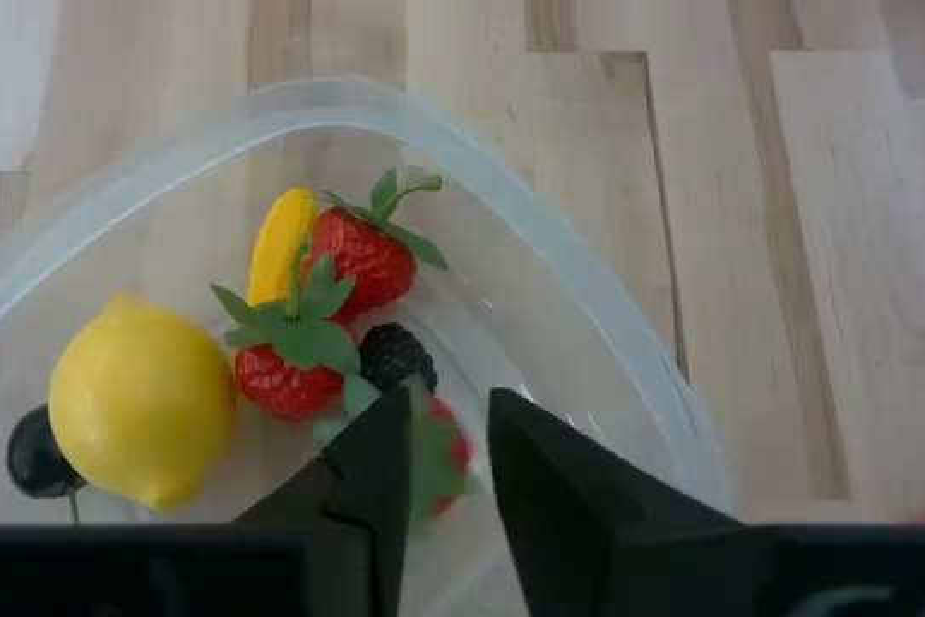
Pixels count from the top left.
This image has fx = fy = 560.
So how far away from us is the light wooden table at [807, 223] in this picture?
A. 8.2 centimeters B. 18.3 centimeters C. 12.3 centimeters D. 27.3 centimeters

B.

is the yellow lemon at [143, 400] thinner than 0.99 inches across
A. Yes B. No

B.

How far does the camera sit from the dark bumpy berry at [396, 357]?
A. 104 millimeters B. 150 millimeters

B.

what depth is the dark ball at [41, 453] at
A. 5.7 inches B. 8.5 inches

A.

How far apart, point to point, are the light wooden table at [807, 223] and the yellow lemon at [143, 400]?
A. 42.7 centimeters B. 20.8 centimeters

B.

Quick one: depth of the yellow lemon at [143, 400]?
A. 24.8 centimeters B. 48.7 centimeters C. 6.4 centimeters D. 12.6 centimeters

D.

